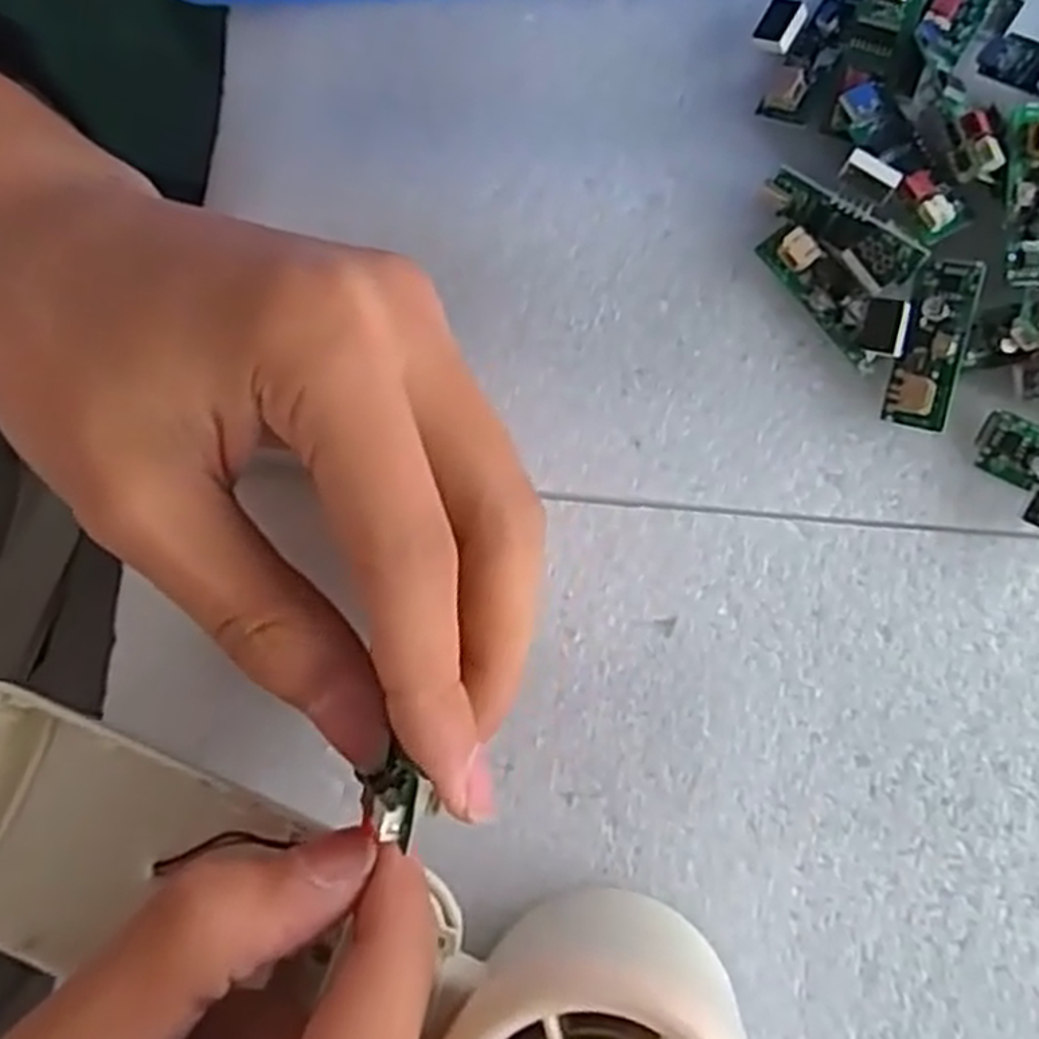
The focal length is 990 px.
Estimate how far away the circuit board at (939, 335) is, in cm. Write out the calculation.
Opposite edges: (956, 260), (910, 426)
True size ≈ 3.9 cm
Size in pixels = √((956 − 910)² + (426 − 260)²) = 172 px
Depth = focal length × true size ÷ size in pixels = 990 × 3.9 ÷ 172 = 22.4 cm
